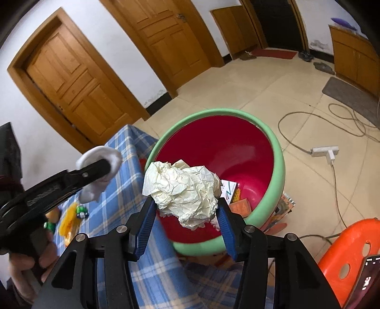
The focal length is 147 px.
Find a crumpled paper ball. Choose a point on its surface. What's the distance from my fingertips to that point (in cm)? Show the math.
Where the fingertips would meet: pixel (188, 203), depth: about 12.9 cm
Crumpled paper ball: pixel (185, 190), depth: about 10.4 cm
Ahead = object depth - fingertip depth = 10.4 - 12.9 = -2.5 cm
Right of the fingertips: about -0.2 cm
Down from the fingertips: about -1.6 cm
Distance = sqrt(ahead^2 + right^2 + down^2) = sqrt((-2.5)^2 + (-0.2)^2 + (-1.6)^2) = 3.0 cm
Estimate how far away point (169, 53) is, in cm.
155.0
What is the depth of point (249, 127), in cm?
22.1
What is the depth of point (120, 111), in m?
1.703
